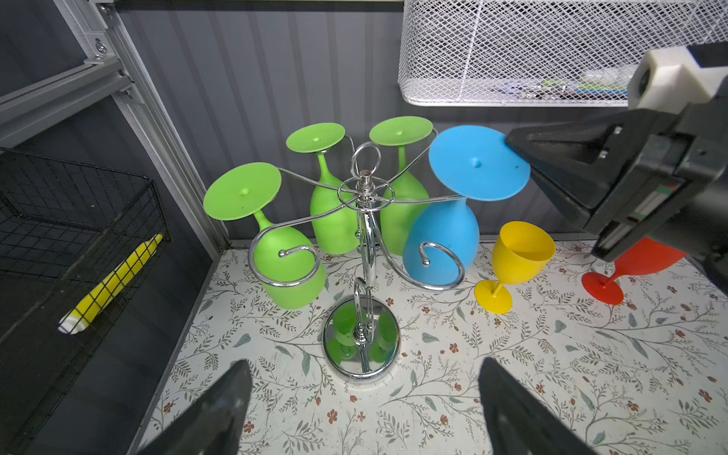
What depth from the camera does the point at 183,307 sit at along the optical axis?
54.0cm

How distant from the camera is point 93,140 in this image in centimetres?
36.4

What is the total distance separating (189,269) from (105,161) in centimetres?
25.3

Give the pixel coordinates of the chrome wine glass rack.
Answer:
[364, 236]

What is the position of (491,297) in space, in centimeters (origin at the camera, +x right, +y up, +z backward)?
(26.5, -13.7, -53.4)

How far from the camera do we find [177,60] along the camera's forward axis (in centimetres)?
40.3

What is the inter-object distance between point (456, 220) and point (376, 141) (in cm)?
12.5

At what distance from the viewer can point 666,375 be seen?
437 mm

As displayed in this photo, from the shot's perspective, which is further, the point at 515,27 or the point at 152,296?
the point at 152,296

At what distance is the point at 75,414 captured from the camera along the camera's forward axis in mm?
337

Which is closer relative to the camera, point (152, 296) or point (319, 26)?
point (319, 26)

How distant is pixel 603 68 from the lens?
1.163ft

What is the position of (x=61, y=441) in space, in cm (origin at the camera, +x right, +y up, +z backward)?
(-38.2, -25.1, -32.1)

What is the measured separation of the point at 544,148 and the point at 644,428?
0.49 m

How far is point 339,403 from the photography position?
41.2 centimetres

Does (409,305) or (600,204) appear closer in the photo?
(600,204)

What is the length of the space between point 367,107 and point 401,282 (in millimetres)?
341

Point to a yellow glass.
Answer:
(516, 252)

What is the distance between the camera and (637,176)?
0.439 feet
